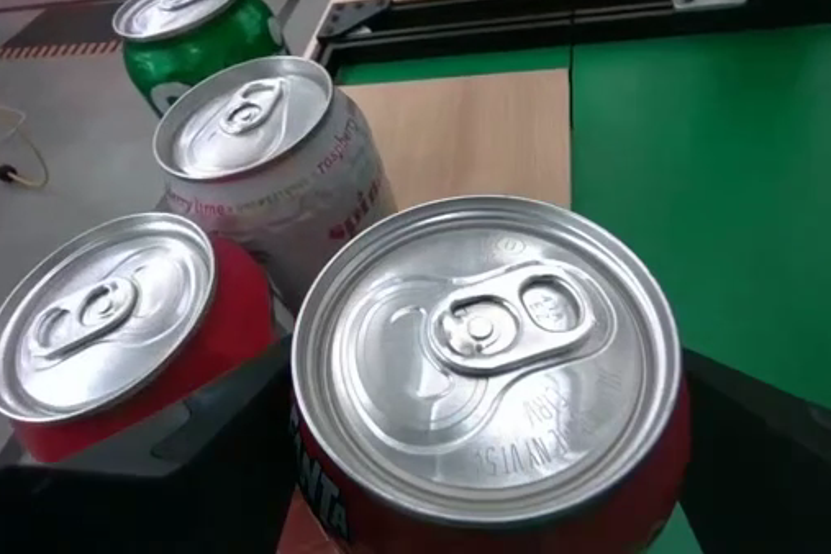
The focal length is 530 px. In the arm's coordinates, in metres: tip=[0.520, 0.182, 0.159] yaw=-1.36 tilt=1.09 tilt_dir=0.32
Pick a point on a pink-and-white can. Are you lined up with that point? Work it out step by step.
Pink-and-white can: pixel (269, 128)
Spot straight below the gripper: (478, 356)
Error right in the image ≈ -0.051 m
Error up in the image ≈ 0.067 m
Image right, in the arm's axes = (cos(yaw), sin(yaw)) = (cos(-1.36), sin(-1.36)) = (0.209, -0.978)
Image up, in the arm's axes = (-sin(yaw), cos(yaw)) = (0.978, 0.209)
Move = error right · image right + error up · image up = -0.051 · (0.209, -0.978) + 0.067 · (0.978, 0.209) = (0.055, 0.064) m
New position = tip + move = (0.520, 0.182) + (0.055, 0.064) = (0.575, 0.246) m
Length of the move = √(0.055² + 0.064²) = 0.084 m
Lined up (within 0.02 m)? 0.084 ≥ 0.02, so no
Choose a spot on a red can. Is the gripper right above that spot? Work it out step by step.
Red can: pixel (99, 341)
Spot straight below the gripper: (478, 356)
Error right in the image ≈ -0.076 m
Error up in the image ≈ 0.002 m
Image right, in the arm's axes = (cos(yaw), sin(yaw)) = (cos(-1.36), sin(-1.36)) = (0.209, -0.978)
Image up, in the arm's axes = (-sin(yaw), cos(yaw)) = (0.978, 0.209)
Move = error right · image right + error up · image up = -0.076 · (0.209, -0.978) + 0.002 · (0.978, 0.209) = (-0.014, 0.075) m
New position = tip + move = (0.520, 0.182) + (-0.014, 0.075) = (0.506, 0.257) m
Length of the move = √((-0.014)² + 0.075²) = 0.076 m
Lined up (within 0.02 m)? 0.076 ≥ 0.02, so no
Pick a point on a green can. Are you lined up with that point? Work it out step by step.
Green can: pixel (204, 23)
Spot straight below the gripper: (478, 356)
Error right in the image ≈ -0.091 m
Error up in the image ≈ 0.140 m
Image right, in the arm's axes = (cos(yaw), sin(yaw)) = (cos(-1.36), sin(-1.36)) = (0.209, -0.978)
Image up, in the arm's axes = (-sin(yaw), cos(yaw)) = (0.978, 0.209)
Move = error right · image right + error up · image up = -0.091 · (0.209, -0.978) + 0.140 · (0.978, 0.209) = (0.118, 0.118) m
New position = tip + move = (0.520, 0.182) + (0.118, 0.118) = (0.638, 0.300) m
Length of the move = √(0.118² + 0.118²) = 0.167 m
Lined up (within 0.02 m)? 0.167 ≥ 0.02, so no
